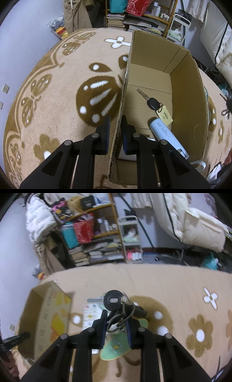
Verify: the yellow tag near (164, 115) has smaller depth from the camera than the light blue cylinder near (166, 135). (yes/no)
no

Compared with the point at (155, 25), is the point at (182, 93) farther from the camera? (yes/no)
no

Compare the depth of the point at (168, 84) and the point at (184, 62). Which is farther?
the point at (168, 84)

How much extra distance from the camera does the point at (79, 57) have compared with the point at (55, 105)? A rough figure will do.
approximately 71 millimetres

